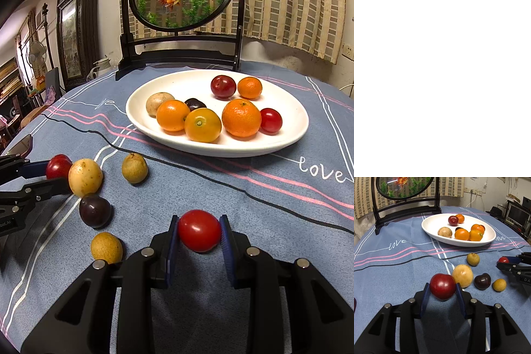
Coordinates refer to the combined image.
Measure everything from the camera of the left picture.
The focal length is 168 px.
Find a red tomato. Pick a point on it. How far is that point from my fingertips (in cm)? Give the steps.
Where the fingertips would meet: at (202, 223), depth ≈ 12.9 cm
Red tomato: at (199, 230), depth ≈ 10.1 cm
Forward = object depth − fingertip depth = 10.1 − 12.9 = -2.8 cm
Right of the fingertips ≈ -0.2 cm
Down from the fingertips ≈ -0.4 cm
Total distance = √(forward² + right² + down²) = √((-2.8)² + (-0.2)² + (-0.4)²) = 2.8 cm
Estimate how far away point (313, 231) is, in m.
0.114
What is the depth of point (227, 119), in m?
0.170
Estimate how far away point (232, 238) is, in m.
0.091
